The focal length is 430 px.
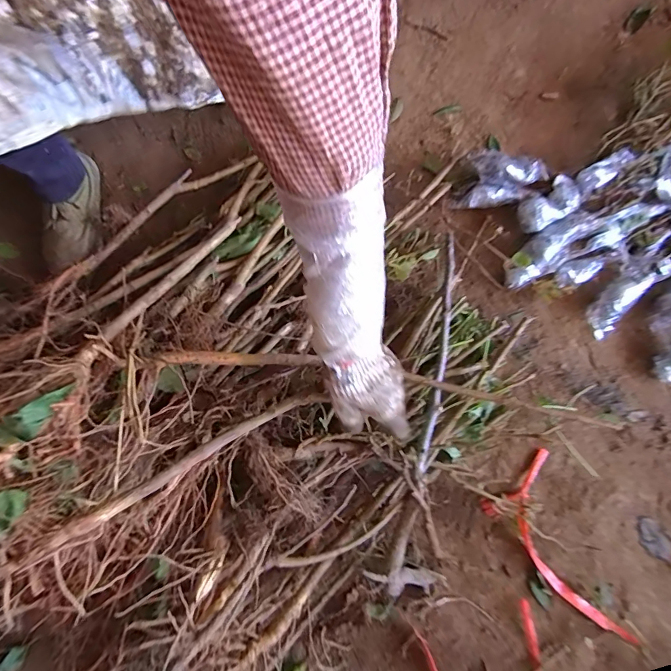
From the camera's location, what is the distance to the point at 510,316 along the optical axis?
689 millimetres

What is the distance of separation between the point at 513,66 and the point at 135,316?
791 millimetres

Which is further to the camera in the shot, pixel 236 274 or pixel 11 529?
pixel 236 274

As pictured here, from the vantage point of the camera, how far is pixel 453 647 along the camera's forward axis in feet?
1.953

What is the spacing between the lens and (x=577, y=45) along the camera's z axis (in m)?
0.810

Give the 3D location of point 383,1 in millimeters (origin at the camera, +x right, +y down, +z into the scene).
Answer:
(22, -151, 194)

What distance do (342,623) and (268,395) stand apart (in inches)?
13.14

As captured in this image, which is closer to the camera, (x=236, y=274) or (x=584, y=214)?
(x=236, y=274)

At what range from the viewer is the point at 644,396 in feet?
2.170

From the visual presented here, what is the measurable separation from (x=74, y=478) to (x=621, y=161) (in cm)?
88.2

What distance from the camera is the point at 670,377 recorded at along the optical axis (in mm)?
653

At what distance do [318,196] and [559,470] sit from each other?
23.17 inches

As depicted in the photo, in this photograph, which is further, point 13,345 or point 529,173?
point 529,173

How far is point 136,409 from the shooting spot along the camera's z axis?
1.570ft

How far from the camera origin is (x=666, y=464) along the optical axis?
65.8 cm

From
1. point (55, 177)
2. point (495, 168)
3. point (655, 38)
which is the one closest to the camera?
point (55, 177)

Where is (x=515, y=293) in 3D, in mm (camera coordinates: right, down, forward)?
(289, -68, 688)

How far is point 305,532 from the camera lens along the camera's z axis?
561 millimetres

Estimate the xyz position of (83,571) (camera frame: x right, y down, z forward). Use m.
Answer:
(-0.293, 0.274, 0.497)

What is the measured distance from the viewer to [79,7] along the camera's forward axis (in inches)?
16.08

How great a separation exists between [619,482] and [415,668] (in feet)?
1.306

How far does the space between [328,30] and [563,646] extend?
0.763m

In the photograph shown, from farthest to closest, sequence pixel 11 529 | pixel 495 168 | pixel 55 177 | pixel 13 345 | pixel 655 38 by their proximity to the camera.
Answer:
1. pixel 655 38
2. pixel 495 168
3. pixel 55 177
4. pixel 13 345
5. pixel 11 529
